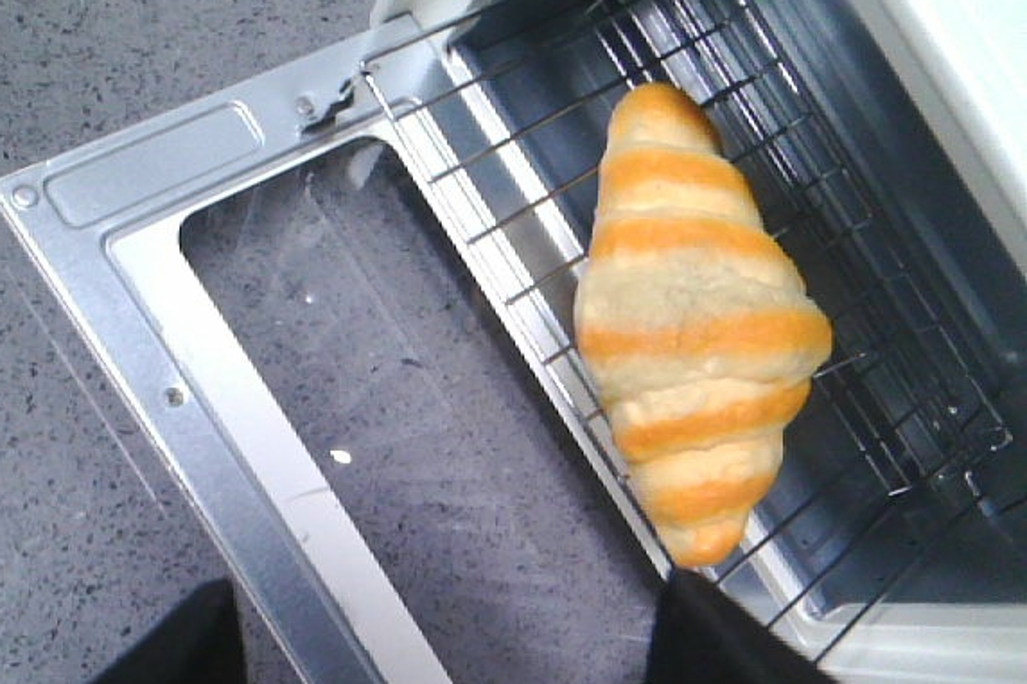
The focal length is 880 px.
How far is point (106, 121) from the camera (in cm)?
32.0
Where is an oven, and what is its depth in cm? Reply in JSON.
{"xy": [315, 268], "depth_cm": 33.9}
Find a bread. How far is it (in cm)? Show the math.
Position in the image: (701, 334)
Opposite edges: (592, 373), (790, 260)
Size in the image = √((790 − 592)² + (373 − 260)²) = 228 px
True size ≈ 7.3 cm
Distance = focal length × true size / size in the image = 880 × 7.3 / 228 = 28.2 cm
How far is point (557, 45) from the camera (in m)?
0.368
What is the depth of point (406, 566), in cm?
32.5
